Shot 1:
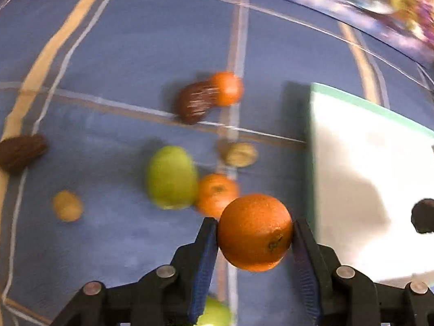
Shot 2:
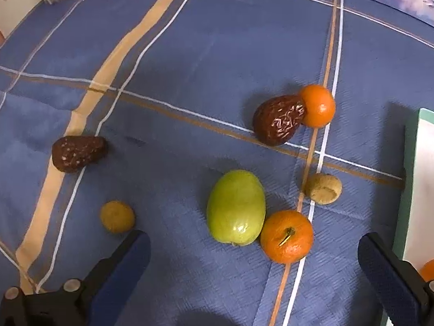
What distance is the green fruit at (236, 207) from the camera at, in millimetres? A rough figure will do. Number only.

148

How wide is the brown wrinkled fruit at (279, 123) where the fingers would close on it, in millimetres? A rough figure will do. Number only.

42

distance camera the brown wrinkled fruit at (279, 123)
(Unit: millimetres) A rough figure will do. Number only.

177

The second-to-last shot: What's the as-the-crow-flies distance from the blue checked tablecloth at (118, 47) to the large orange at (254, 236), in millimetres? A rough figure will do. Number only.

255

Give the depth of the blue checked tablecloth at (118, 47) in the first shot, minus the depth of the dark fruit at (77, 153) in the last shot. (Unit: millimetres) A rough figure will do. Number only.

59

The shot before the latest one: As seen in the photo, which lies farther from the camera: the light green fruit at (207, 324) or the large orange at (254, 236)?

light green fruit

